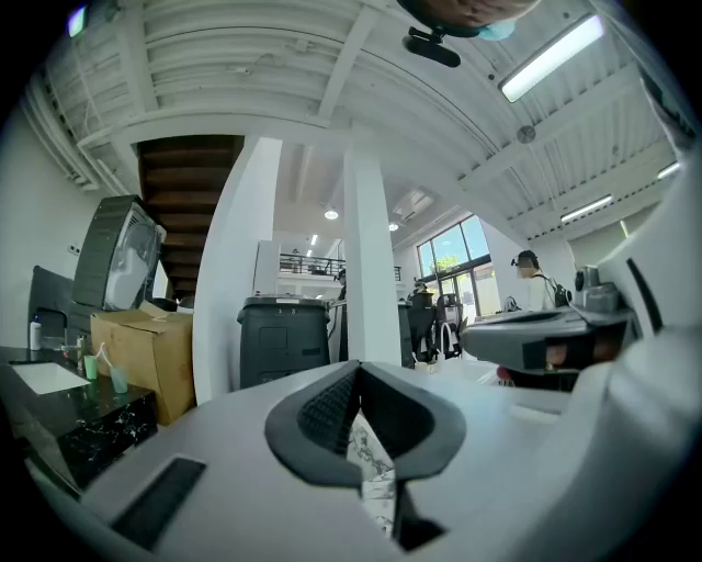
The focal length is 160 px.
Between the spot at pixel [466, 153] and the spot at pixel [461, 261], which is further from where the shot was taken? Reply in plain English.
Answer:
The spot at pixel [461, 261], by depth.
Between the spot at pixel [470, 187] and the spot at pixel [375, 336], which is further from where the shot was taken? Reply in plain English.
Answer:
The spot at pixel [470, 187], by depth.
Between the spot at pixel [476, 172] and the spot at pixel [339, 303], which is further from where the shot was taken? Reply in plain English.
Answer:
The spot at pixel [476, 172], by depth.
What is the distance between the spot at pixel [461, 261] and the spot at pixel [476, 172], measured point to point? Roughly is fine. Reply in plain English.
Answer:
Roughly 4.4m.
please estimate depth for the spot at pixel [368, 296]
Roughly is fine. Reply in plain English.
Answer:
About 0.8m from the camera.
